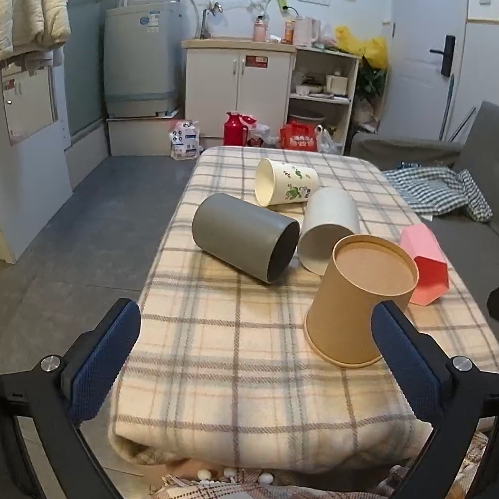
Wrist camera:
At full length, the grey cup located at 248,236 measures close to 0.117 meters.
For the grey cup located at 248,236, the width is 0.066 meters.
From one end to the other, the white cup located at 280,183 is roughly 0.098 meters.
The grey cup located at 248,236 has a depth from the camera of 0.280 meters.
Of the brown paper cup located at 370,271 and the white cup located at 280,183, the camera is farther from the white cup.
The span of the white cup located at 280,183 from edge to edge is 0.058 meters.
